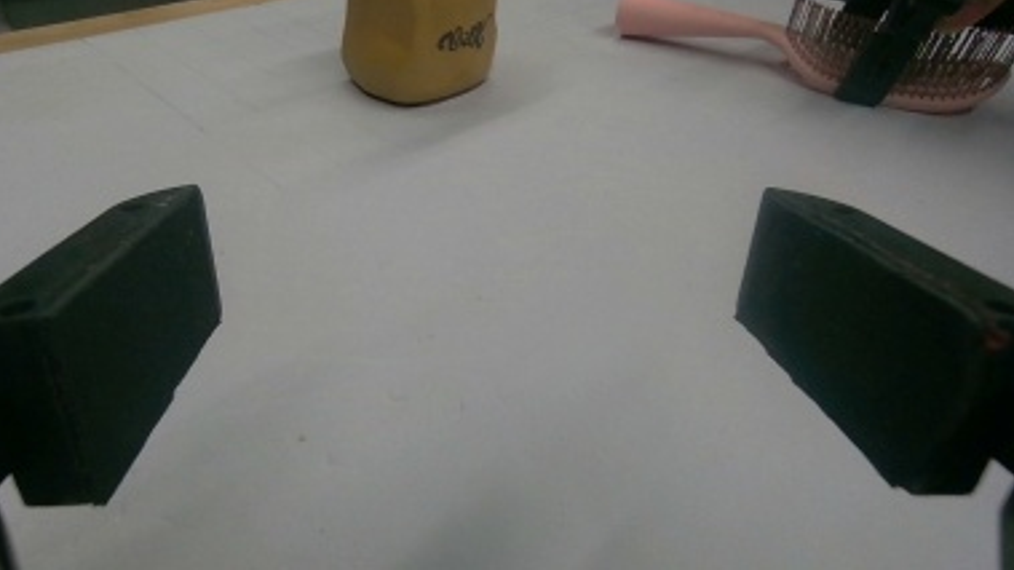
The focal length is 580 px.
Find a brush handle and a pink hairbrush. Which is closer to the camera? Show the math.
Brush handle: pixel (651, 14), depth ≈ 39.2 cm
Pink hairbrush: pixel (956, 76), depth ≈ 32.5 cm
Depths: 32.5 < 39.2
Answer: pink hairbrush
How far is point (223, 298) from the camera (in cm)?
18.8
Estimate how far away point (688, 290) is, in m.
0.20
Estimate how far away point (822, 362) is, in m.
0.08
